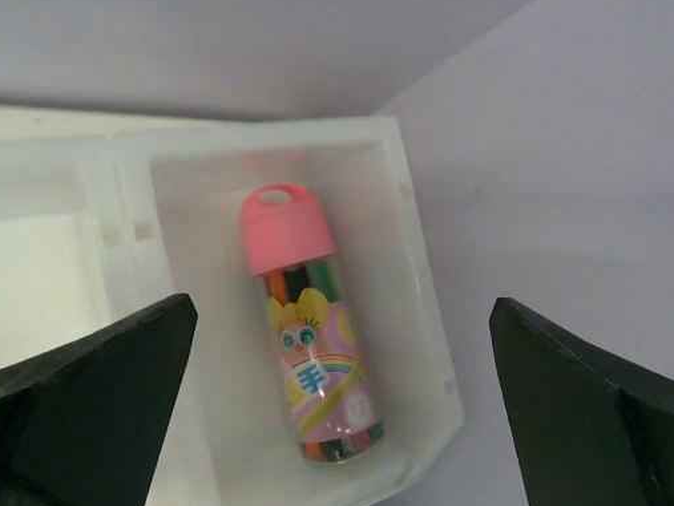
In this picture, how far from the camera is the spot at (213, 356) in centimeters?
25.1

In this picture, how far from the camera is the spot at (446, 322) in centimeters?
23.9

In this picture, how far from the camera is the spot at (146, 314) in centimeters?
12.8

